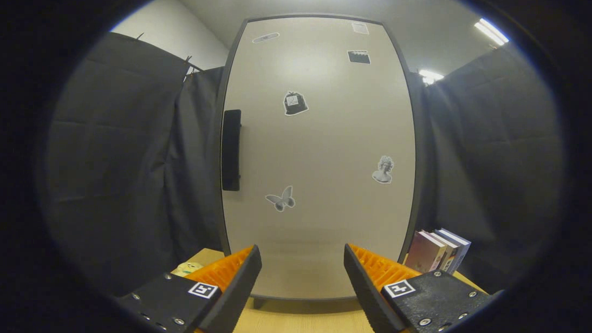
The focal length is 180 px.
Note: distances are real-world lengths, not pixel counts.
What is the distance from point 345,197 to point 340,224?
56 millimetres

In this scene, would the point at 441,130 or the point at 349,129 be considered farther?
the point at 441,130

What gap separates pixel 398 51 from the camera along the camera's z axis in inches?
9.89

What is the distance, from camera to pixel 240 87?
0.288m

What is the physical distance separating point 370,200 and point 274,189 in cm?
16.4

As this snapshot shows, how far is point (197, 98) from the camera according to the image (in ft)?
3.362

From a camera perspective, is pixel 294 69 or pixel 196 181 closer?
pixel 294 69

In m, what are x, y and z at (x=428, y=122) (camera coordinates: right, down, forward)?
(0.808, -0.326, 0.837)

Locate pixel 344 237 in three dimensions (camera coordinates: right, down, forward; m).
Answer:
(0.085, 0.145, 0.285)

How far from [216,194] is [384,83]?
385mm

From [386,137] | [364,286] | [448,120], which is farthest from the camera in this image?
[448,120]

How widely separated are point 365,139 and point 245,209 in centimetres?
24.8

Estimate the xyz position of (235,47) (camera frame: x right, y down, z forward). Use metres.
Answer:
(-0.137, -0.301, 0.287)

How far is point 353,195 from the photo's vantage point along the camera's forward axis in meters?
0.281

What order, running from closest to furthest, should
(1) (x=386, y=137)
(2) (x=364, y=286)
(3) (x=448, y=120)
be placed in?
(2) (x=364, y=286) → (1) (x=386, y=137) → (3) (x=448, y=120)

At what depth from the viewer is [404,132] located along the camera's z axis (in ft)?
0.875

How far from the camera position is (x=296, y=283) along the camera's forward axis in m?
0.290

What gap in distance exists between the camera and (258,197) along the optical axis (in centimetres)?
29.2

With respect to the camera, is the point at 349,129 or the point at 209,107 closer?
the point at 349,129

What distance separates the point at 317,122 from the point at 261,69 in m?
0.162

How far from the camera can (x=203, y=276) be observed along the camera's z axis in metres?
0.082

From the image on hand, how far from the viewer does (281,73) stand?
0.282 m

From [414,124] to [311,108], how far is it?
19.0 centimetres
